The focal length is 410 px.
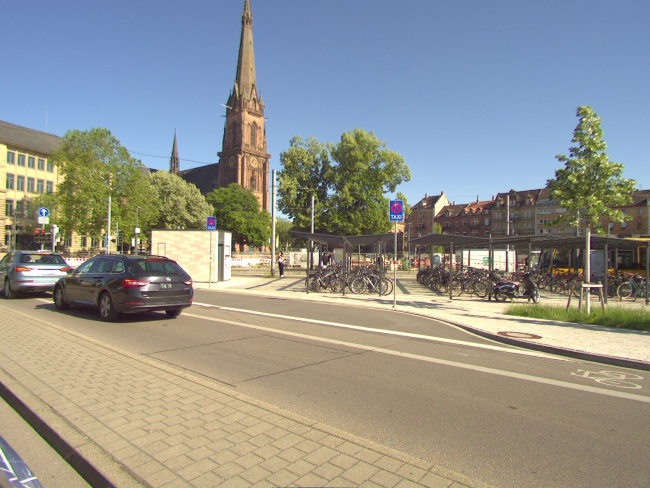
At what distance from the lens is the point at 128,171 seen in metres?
62.2

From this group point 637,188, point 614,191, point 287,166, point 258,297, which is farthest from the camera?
point 287,166

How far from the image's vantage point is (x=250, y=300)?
46.6 ft

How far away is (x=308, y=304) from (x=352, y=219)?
4527cm

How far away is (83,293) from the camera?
9.64 meters

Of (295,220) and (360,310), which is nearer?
(360,310)

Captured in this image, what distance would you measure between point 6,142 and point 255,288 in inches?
2781

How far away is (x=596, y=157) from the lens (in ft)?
37.4

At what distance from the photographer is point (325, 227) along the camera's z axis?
64266 millimetres

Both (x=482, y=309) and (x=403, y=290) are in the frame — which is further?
(x=403, y=290)

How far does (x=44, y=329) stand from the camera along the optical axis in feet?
23.1

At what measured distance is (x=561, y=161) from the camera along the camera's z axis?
1207 cm

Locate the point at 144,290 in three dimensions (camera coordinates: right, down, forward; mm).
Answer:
(-3881, 964, 8617)

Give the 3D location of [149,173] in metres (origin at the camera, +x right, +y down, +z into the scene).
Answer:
(-31.90, -12.34, 72.86)

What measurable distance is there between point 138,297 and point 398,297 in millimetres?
10770

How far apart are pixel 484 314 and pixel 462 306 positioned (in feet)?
8.02

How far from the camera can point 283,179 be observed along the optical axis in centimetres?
6222

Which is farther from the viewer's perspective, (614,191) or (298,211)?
(298,211)

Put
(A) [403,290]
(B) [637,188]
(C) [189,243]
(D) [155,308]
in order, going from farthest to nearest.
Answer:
(C) [189,243]
(A) [403,290]
(B) [637,188]
(D) [155,308]

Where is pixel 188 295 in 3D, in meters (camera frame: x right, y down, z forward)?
(-3.16, 1.16, 9.29)

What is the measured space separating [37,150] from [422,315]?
83.4 meters

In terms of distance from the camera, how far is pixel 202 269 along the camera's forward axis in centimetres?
2198

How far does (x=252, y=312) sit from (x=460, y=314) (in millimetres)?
5829
